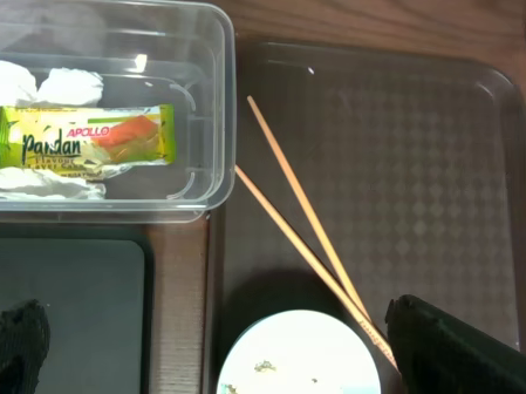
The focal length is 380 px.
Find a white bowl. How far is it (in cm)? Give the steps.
Pixel: (299, 353)
Edge pixels: (230, 352), (368, 352)
Size in the image = 368 − 230 = 138 px
True size ≈ 10.3 cm
Distance = focal length × true size ÷ size in the image = 380 × 10.3 ÷ 138 = 28.4 cm
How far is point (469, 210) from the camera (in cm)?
35.4
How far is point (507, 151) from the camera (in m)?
0.369
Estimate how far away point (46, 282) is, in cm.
30.0
